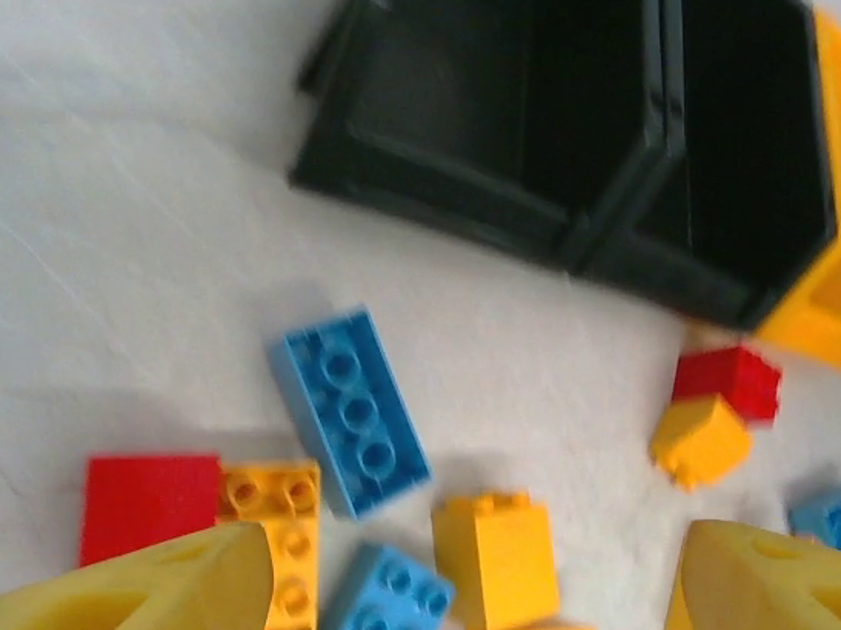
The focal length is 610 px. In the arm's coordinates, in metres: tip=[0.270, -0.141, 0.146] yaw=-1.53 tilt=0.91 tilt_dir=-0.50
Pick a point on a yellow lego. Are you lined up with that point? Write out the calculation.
Yellow lego: at (491, 538)
Where the gripper would land if lowered vertically: (252, 529)
Error right in the picture ≈ 0.071 m
Error up in the picture ≈ -0.003 m
Picture right, in the arm's axes = (cos(yaw), sin(yaw)) = (cos(-1.53), sin(-1.53)) = (0.041, -0.999)
Picture up, in the arm's axes = (-sin(yaw), cos(yaw)) = (0.999, 0.041)
Move = error right × picture right + error up × picture up = 0.071 × (0.041, -0.999) + (-0.003) × (0.999, 0.041) = (0.000, -0.071) m
Goal = tip + move = (0.270, -0.141) + (0.000, -0.071) = (0.270, -0.212) m
Distance to move = √(0.000² + (-0.071)²) = 0.071 m
Lined up (within 0.02 m)? 0.071 ≥ 0.02, so no
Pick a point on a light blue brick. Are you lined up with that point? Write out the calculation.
Light blue brick: at (334, 377)
Where the gripper would land if lowered vertically: (252, 529)
Error right in the picture ≈ 0.017 m
Error up in the picture ≈ 0.049 m
Picture right, in the arm's axes = (cos(yaw), sin(yaw)) = (cos(-1.53), sin(-1.53)) = (0.041, -0.999)
Picture up, in the arm's axes = (-sin(yaw), cos(yaw)) = (0.999, 0.041)
Move = error right × picture right + error up × picture up = 0.017 × (0.041, -0.999) + 0.049 × (0.999, 0.041) = (0.050, -0.015) m
Goal = tip + move = (0.270, -0.141) + (0.050, -0.015) = (0.320, -0.156) m
Distance to move = √(0.050² + (-0.015)²) = 0.052 m
Lined up (within 0.02 m)? 0.052 ≥ 0.02, so no
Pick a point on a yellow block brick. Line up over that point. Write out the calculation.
Yellow block brick: at (703, 440)
Where the gripper would land if lowered vertically: (252, 529)
Error right in the picture ≈ 0.196 m
Error up in the picture ≈ 0.037 m
Picture right, in the arm's axes = (cos(yaw), sin(yaw)) = (cos(-1.53), sin(-1.53)) = (0.041, -0.999)
Picture up, in the arm's axes = (-sin(yaw), cos(yaw)) = (0.999, 0.041)
Move = error right × picture right + error up × picture up = 0.196 × (0.041, -0.999) + 0.037 × (0.999, 0.041) = (0.045, -0.194) m
Goal = tip + move = (0.270, -0.141) + (0.045, -0.194) = (0.315, -0.335) m
Distance to move = √(0.045² + (-0.194)²) = 0.199 m
Lined up before the move (within 0.02 m)? 0.199 ≥ 0.02, so no
